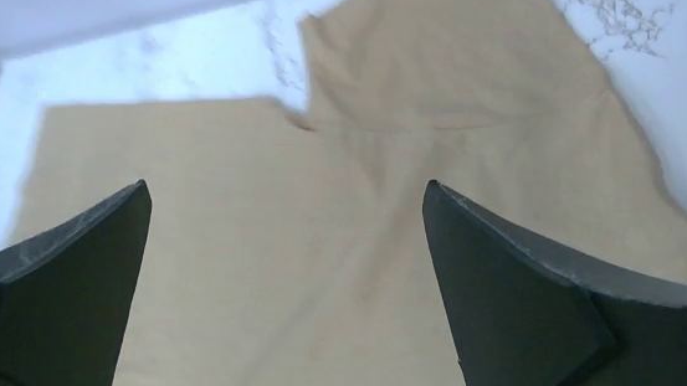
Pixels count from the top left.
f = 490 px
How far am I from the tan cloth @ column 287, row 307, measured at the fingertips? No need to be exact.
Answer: about 25 centimetres
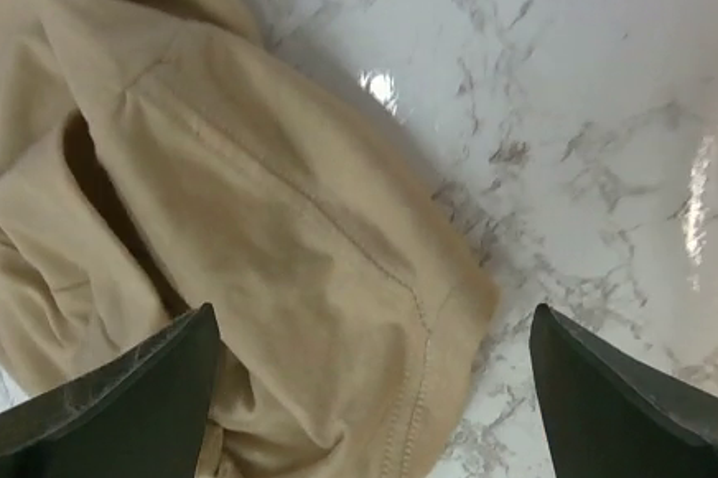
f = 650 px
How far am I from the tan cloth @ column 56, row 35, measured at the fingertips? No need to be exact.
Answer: about 13 centimetres
